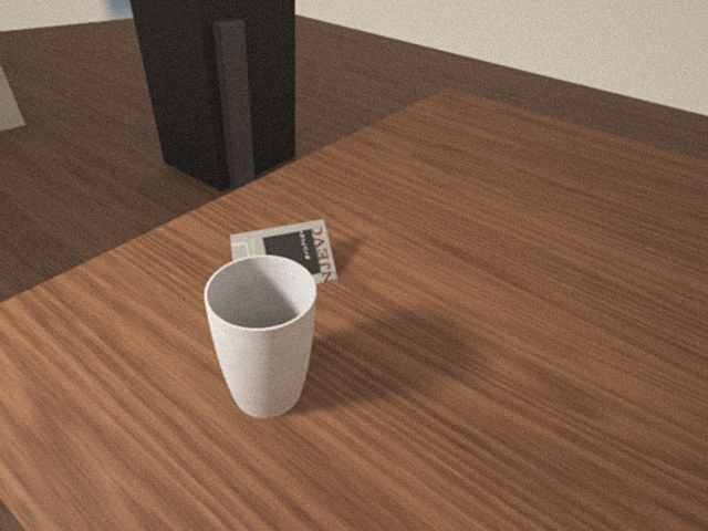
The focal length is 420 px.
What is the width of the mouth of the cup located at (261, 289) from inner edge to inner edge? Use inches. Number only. 3.0
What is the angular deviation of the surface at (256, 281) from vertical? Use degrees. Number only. 1
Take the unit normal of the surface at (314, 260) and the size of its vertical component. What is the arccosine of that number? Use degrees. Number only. 45
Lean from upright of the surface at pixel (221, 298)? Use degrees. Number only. 1
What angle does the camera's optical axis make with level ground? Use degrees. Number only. 39
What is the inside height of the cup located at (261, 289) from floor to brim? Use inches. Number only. 4.7
